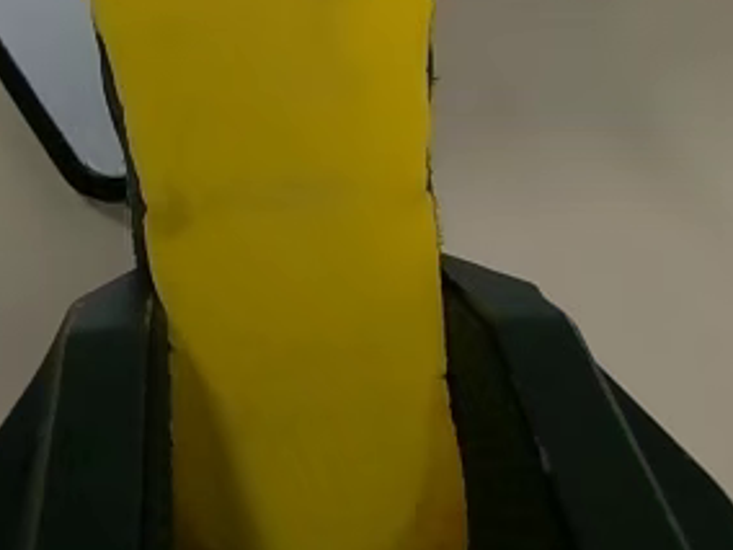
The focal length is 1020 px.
I want to know how far the point at (x=427, y=342) is from the camera.
A) 8.7 cm
B) 2.6 cm
C) 4.8 cm
A
Depth estimate for the point at (x=112, y=445), please.
A) 11.8 cm
B) 6.9 cm
B
Checking: how far is the point at (x=158, y=194) from my camera right now?
A) 38.7 cm
B) 81.4 cm
C) 8.8 cm
D) 18.4 cm
C
From where this photo was taken, how far away is the point at (x=171, y=99)?
A) 2.3 cm
B) 8.9 cm
C) 4.5 cm
D) 1.1 cm
B
